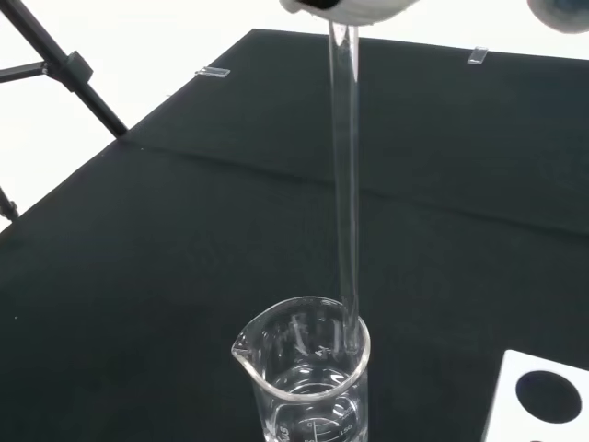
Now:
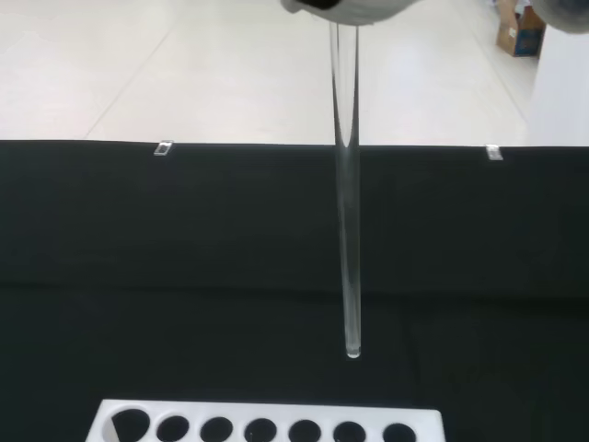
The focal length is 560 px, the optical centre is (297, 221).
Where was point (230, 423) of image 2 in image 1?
out of view
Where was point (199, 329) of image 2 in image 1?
[555, 278]
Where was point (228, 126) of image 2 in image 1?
hidden
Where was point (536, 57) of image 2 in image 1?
out of view
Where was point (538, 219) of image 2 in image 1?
out of view
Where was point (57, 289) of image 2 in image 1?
[375, 198]
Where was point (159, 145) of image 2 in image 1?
[472, 53]
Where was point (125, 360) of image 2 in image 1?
[464, 295]
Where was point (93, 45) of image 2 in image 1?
out of view
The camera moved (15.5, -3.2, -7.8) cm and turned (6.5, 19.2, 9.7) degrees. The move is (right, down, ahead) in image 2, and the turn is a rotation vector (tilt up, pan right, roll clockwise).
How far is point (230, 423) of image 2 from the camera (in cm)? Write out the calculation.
Same point in image 1: out of view, so can't triangulate
Depth by eye ≈ 37.9 cm
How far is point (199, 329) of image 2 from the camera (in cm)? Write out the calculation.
Same point in image 1: (555, 278)
Lens distortion: small
Corrected for the turn = (555, 278) rotated by (-6.5, -19.2, -9.7) degrees = (364, 309)
Shift in x = 364 − 199 = 165 px
Pixels from centre = 364 − 297 = 67 px
Depth = (focal length × move right − pixels from centre × move ahead) / shift = (560 × 15.5 − 67 × (-7.8)) / 165 = (8680 − (-522.6)) / 165 = 9202.6 / 165 = 55.8 cm
